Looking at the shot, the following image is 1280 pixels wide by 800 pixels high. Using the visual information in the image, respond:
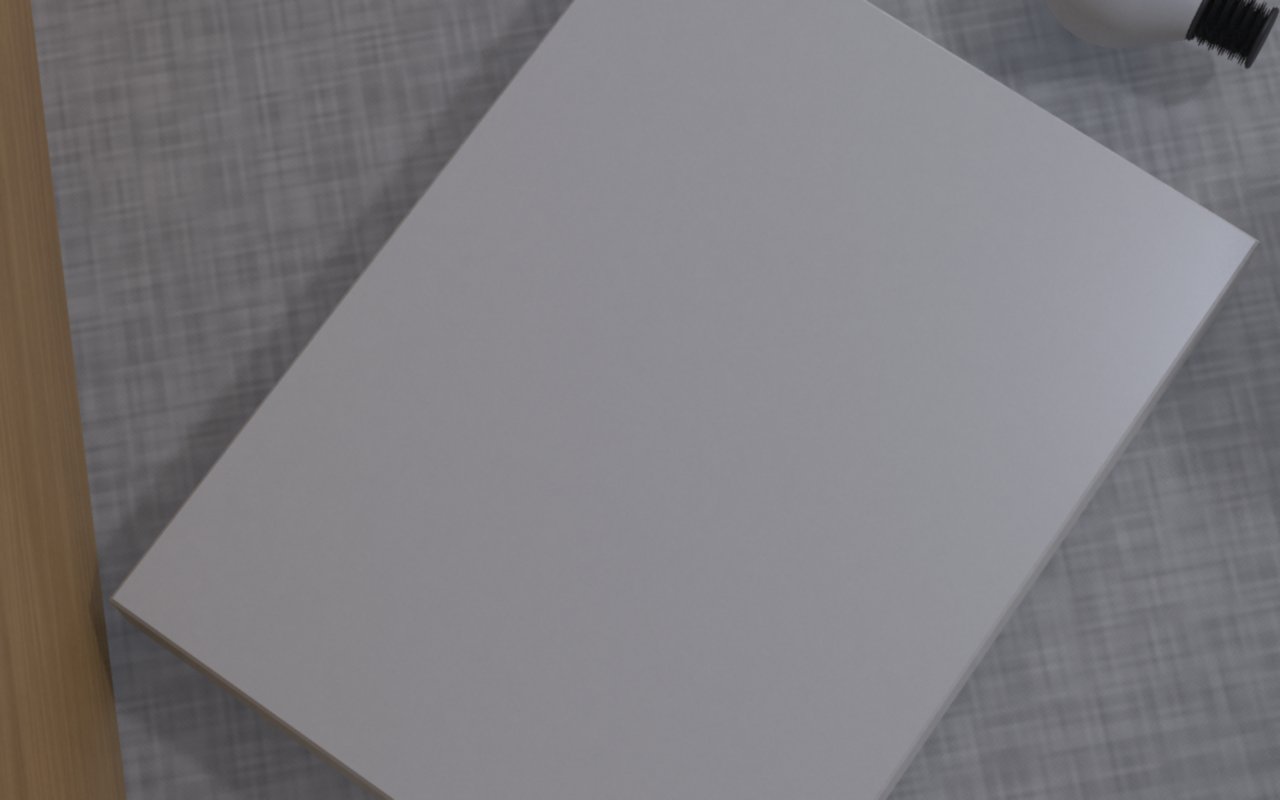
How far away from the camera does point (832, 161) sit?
680mm

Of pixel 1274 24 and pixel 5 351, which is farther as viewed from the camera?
pixel 1274 24

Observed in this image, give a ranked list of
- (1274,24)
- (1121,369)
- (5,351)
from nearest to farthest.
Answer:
(5,351)
(1121,369)
(1274,24)

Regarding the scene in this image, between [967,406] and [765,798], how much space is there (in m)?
0.103

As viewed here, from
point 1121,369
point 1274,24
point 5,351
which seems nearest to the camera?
point 5,351

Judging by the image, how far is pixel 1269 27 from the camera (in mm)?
686

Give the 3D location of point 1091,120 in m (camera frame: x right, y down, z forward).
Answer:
(0.112, -0.069, 0.706)

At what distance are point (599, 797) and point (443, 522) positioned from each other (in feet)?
0.242

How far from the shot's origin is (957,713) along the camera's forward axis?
66.2cm

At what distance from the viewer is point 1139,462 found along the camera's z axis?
0.679 metres

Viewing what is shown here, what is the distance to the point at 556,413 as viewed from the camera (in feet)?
2.177

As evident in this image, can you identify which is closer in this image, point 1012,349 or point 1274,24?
point 1012,349

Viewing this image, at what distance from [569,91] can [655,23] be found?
27mm

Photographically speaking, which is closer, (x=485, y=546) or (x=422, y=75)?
(x=485, y=546)

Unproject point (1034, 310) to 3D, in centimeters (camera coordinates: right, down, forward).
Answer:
(9.2, -2.1, 66.6)

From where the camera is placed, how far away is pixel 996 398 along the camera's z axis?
660 mm

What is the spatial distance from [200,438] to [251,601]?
0.056 metres

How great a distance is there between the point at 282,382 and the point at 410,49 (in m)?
0.103

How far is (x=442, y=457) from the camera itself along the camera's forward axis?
0.661m

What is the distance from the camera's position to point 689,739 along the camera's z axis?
2.095ft

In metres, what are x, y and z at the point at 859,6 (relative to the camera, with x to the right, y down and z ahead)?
(0.053, -0.096, 0.692)

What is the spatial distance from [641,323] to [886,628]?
9.3 cm

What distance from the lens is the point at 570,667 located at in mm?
645
